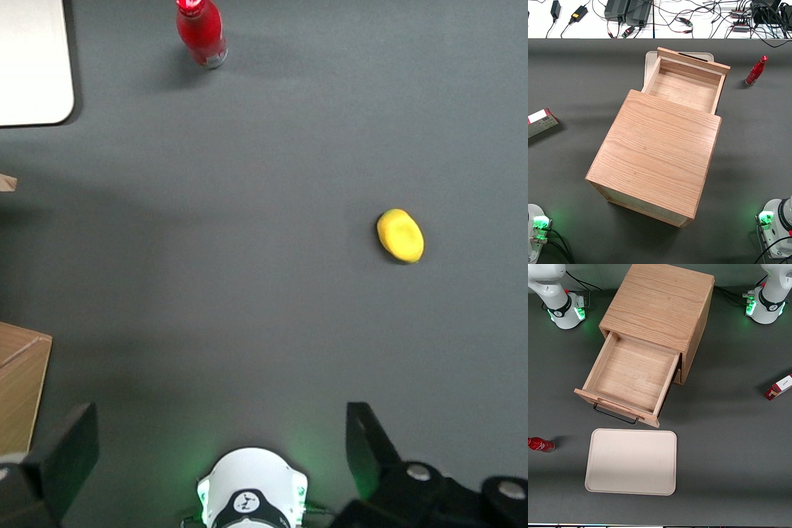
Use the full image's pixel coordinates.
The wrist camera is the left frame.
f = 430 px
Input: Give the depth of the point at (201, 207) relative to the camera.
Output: 63.7 centimeters
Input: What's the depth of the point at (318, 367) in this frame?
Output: 69.7 centimeters
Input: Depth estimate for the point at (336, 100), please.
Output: 61.5 centimeters
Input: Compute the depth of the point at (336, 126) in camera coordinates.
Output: 62.2 centimeters
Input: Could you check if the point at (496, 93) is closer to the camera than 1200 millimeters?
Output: Yes
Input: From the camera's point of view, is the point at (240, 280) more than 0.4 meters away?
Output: Yes
